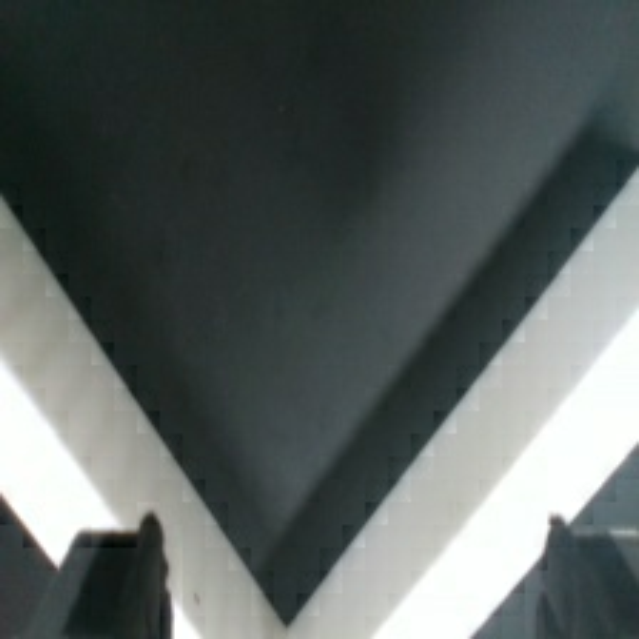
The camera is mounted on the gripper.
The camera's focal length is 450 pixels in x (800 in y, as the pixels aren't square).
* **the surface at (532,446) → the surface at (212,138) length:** 10.0 cm
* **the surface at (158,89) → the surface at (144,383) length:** 5.1 cm
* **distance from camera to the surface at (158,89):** 12.5 cm
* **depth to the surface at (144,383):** 14.2 cm
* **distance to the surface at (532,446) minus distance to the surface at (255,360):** -2.1 cm
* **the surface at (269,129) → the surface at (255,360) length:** 4.1 cm
